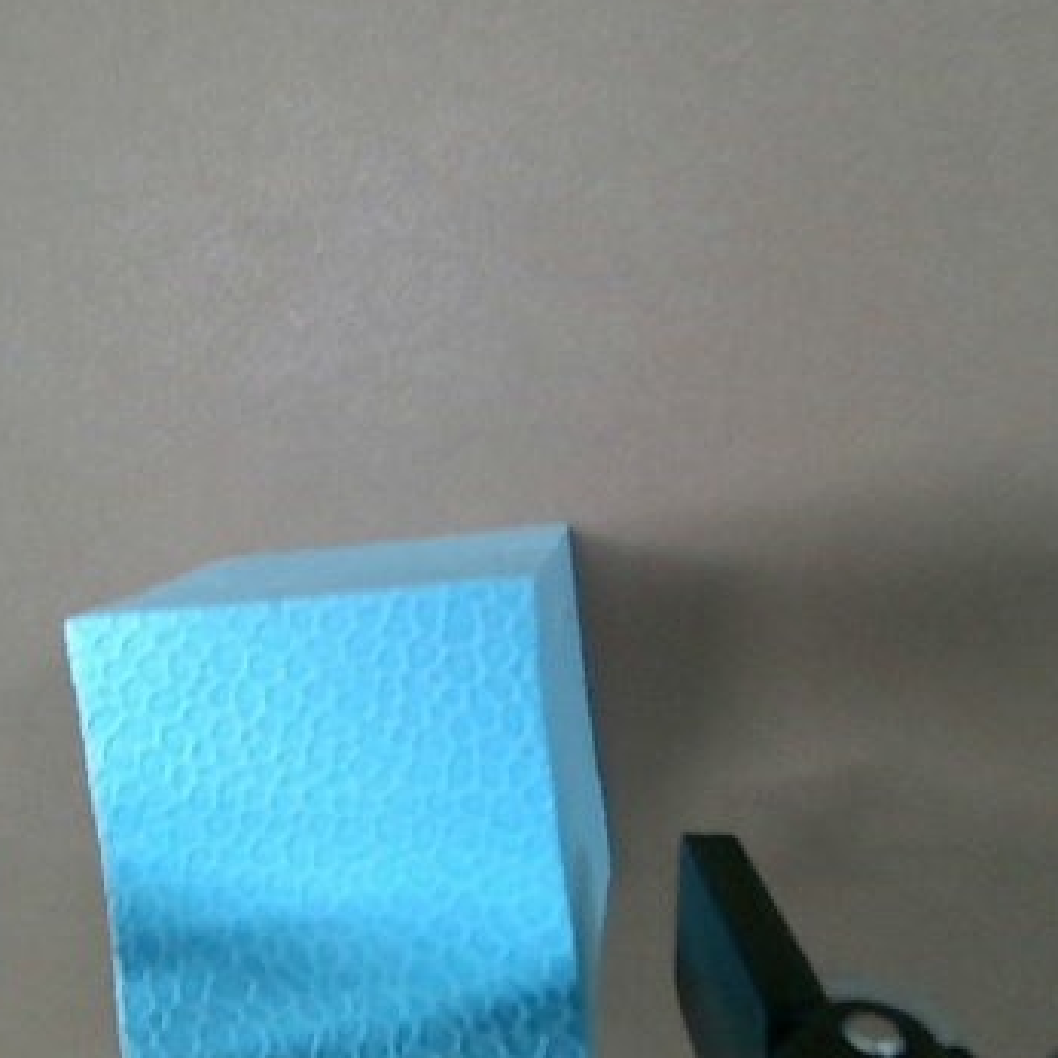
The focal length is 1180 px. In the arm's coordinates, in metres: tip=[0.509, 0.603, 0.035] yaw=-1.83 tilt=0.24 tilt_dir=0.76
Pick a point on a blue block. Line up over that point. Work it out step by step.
Blue block: pixel (339, 742)
Where the gripper would land: (341, 858)
Error right in the image ≈ 0.007 m
Error up in the image ≈ 0.021 m
Image right, in the arm's axes = (cos(yaw), sin(yaw)) = (cos(-1.83), sin(-1.83)) = (-0.256, -0.967)
Image up, in the arm's axes = (-sin(yaw), cos(yaw)) = (0.967, -0.256)
Move = error right × image right + error up × image up = 0.007 × (-0.256, -0.967) + 0.021 × (0.967, -0.256) = (0.019, -0.012) m
Target = tip + move = (0.509, 0.603) + (0.019, -0.012) = (0.528, 0.591) m
Length of the move = √(0.019² + (-0.012)²) = 0.022 m
Lined up before moving (within 0.02 m)? 0.022 ≥ 0.02, so no
